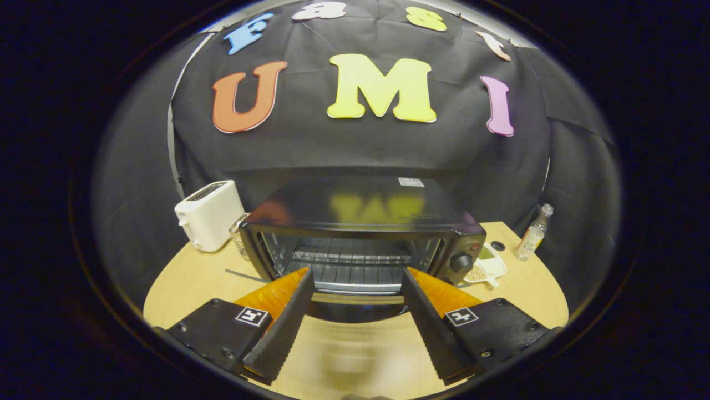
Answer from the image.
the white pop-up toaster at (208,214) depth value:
32.6cm.
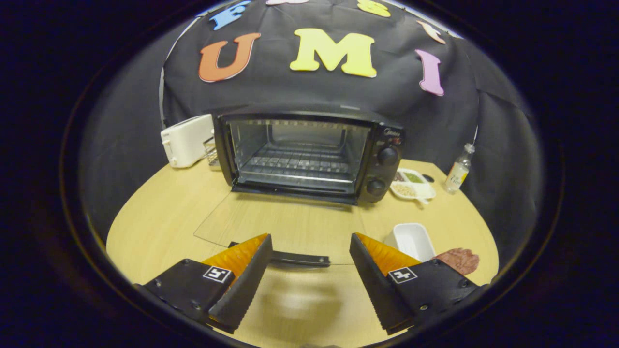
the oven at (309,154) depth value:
42.7cm.
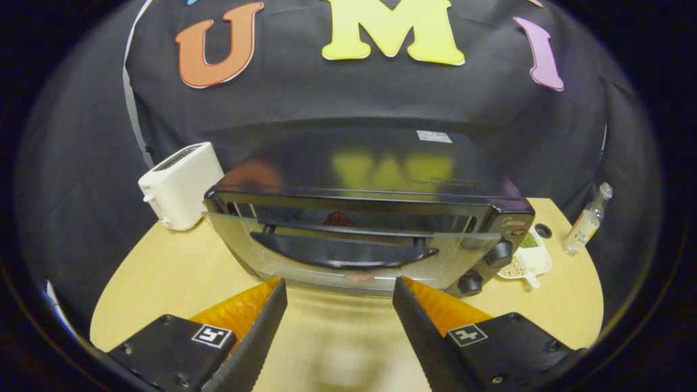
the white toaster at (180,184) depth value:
35.7cm.
